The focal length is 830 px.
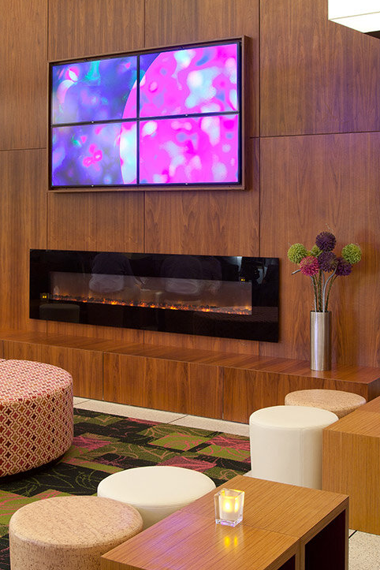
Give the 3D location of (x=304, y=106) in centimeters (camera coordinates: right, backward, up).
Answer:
(74, -526, 115)

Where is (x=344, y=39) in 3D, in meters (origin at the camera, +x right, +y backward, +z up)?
(0.96, -5.09, 1.53)

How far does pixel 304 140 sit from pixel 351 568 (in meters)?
2.89

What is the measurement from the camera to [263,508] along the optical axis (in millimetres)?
2566

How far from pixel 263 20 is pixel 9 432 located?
10.1ft

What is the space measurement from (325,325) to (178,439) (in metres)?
1.10

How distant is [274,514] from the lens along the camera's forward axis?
251cm

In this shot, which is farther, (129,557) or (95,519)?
(95,519)

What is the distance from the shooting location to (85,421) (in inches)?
207

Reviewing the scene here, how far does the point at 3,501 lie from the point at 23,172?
3394 millimetres

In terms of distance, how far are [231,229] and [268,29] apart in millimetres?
1352

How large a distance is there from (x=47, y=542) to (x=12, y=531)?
175 millimetres

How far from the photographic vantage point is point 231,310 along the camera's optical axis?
5.67 metres

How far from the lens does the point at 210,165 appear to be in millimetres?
5561

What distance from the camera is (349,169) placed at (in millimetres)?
5155

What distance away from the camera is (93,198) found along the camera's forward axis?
6.24 meters

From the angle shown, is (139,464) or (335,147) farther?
(335,147)

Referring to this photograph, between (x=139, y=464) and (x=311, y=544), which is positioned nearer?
(x=311, y=544)

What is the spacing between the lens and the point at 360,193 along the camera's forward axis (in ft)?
16.8

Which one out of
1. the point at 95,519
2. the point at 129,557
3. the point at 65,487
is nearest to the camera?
the point at 129,557

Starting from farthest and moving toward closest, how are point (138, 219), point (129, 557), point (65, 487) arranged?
point (138, 219) → point (65, 487) → point (129, 557)

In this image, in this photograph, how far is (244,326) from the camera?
5.58m

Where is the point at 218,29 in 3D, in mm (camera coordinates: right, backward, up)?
(197, -5514, 1737)
